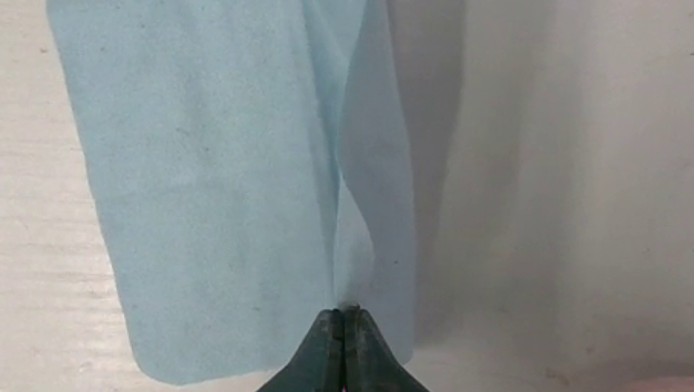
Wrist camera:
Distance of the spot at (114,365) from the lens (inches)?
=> Looks like 7.3 inches.
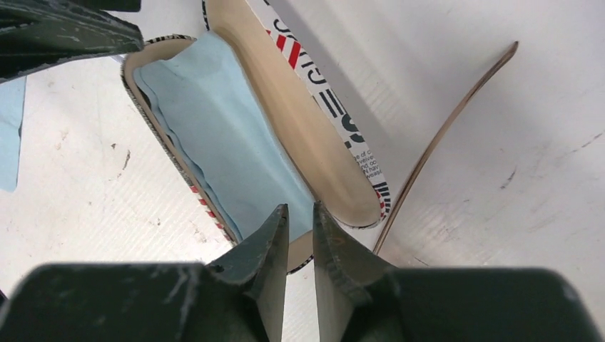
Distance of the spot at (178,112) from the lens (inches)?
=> Looks like 6.9 inches.
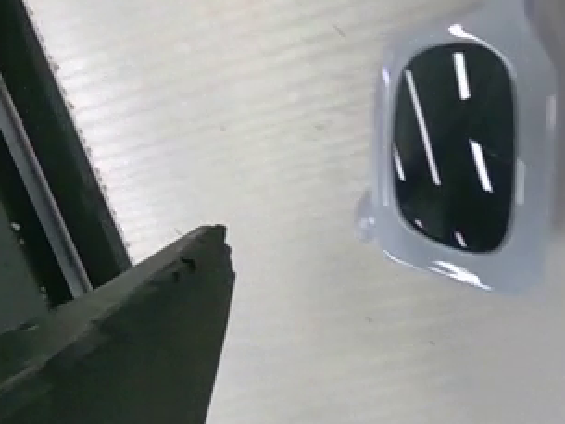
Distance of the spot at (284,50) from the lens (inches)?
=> Looks like 8.4 inches.
